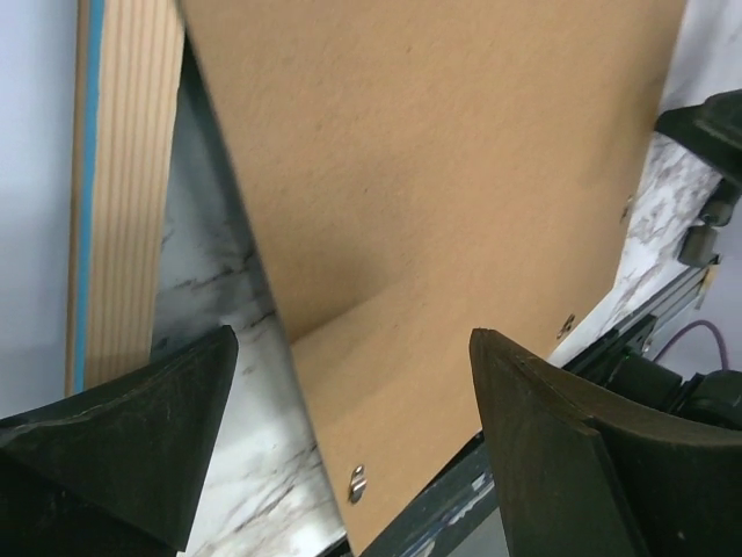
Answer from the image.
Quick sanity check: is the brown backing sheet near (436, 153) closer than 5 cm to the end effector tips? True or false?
false
